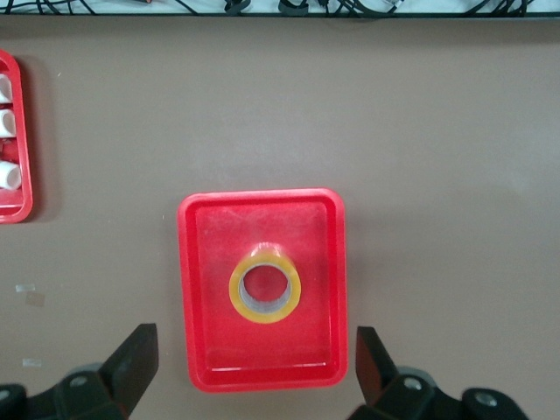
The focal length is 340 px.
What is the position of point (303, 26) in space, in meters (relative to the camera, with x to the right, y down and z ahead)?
(0.034, -0.299, 0.544)

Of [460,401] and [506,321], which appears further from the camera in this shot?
[506,321]

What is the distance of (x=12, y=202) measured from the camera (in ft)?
1.780

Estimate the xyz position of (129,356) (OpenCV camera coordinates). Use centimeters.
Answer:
(-5.6, 5.3, 12.3)

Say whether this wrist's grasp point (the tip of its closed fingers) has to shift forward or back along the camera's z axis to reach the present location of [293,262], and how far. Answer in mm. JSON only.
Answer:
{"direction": "forward", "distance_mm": 411}

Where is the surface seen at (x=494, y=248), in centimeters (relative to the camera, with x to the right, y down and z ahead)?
(36.9, 6.5, 58.3)

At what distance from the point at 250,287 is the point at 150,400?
269mm

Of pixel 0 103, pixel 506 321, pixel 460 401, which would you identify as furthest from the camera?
pixel 506 321

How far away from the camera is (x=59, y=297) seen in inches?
22.43

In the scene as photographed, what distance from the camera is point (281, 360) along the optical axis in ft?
1.932

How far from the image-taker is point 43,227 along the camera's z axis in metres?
0.559

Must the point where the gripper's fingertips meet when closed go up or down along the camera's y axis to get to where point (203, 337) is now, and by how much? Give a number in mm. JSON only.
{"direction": "down", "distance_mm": 155}

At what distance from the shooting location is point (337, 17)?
544 millimetres

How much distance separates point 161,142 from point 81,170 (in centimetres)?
14.0

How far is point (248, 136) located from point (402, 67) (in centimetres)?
27.8

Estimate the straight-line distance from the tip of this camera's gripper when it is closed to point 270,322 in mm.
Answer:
383

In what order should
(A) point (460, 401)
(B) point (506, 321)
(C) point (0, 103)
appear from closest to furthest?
(A) point (460, 401), (C) point (0, 103), (B) point (506, 321)

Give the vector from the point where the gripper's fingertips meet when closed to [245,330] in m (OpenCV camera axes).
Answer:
(-0.053, 0.145, 0.419)

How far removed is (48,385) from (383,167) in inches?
27.03

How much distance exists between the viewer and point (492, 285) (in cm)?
58.8

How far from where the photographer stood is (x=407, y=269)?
0.582 meters

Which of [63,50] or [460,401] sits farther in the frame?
[63,50]

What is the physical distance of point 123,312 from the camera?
0.575 metres

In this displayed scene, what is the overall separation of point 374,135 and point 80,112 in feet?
1.588

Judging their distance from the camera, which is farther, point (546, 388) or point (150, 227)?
point (546, 388)

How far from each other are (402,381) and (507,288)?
1.990ft

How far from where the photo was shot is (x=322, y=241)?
0.572m
